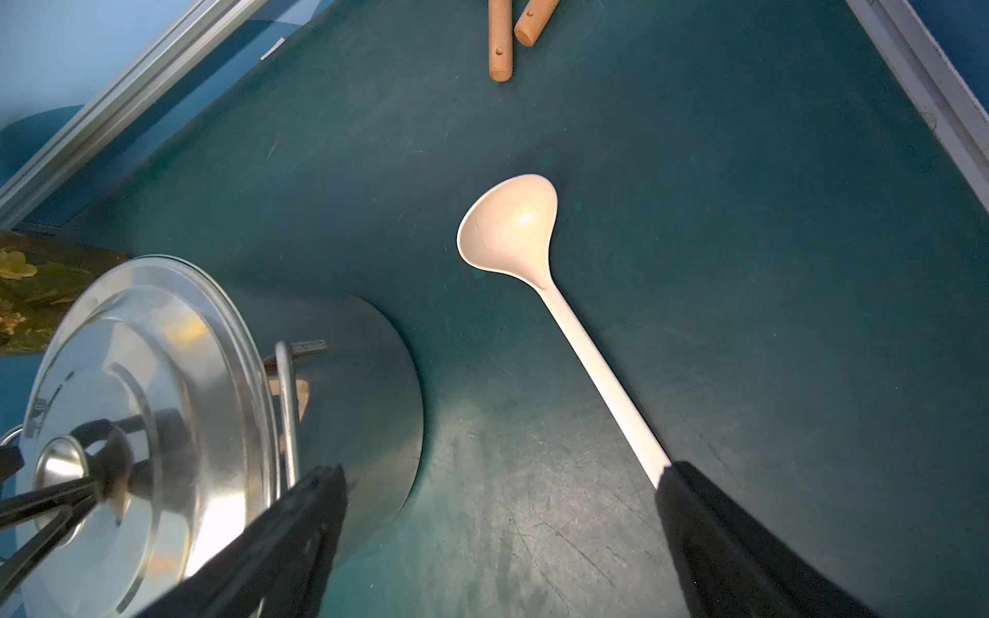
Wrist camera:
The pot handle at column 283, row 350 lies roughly seventeen centimetres from the fingertips.
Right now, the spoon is twenty-three centimetres from the gripper tips.
